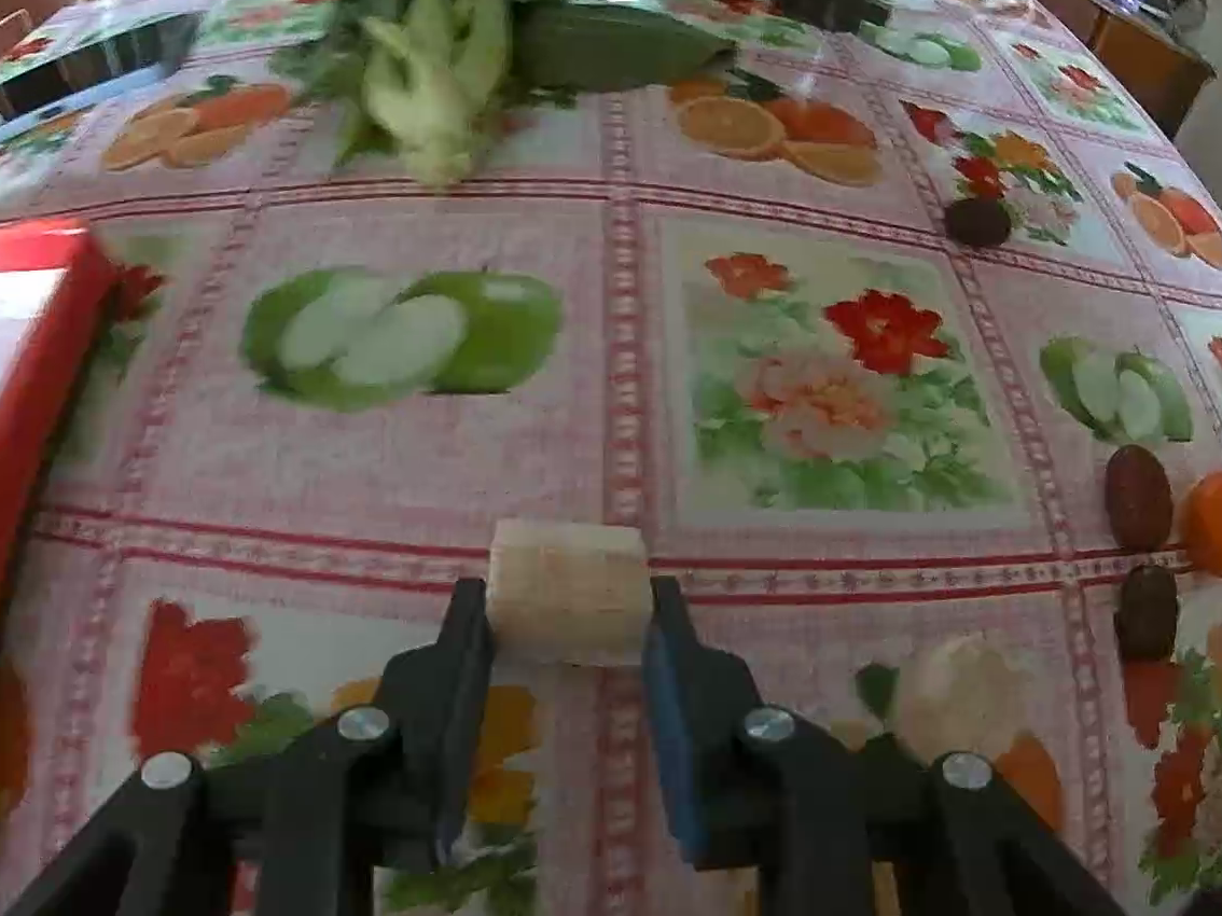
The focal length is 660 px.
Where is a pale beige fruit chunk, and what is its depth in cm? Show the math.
Position in the image: (567, 588)
Edge pixels: (487, 588), (652, 599)
Span in pixels = √((652 − 487)² + (599 − 588)²) = 165 px
Real span ≈ 2.7 cm
Depth = focal length × real span ÷ span in pixels = 660 × 2.7 ÷ 165 = 10.8 cm
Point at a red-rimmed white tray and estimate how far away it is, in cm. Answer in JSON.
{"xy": [66, 351], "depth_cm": 14.0}
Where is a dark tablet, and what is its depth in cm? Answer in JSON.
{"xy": [88, 68], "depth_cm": 25.1}
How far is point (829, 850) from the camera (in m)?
0.055
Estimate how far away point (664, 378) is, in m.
0.160
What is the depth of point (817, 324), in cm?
17.3
